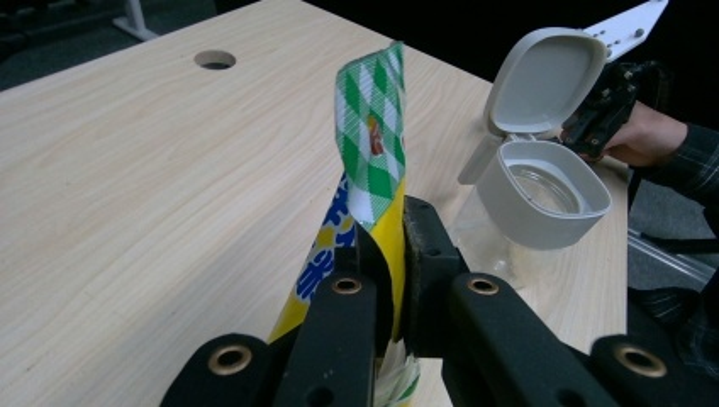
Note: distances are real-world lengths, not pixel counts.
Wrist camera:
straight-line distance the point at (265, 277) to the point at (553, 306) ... 0.239m.
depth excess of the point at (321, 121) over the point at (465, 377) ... 0.347m.
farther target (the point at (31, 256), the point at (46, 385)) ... The point at (31, 256).
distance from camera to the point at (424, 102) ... 0.484m.
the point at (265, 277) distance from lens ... 0.278m.
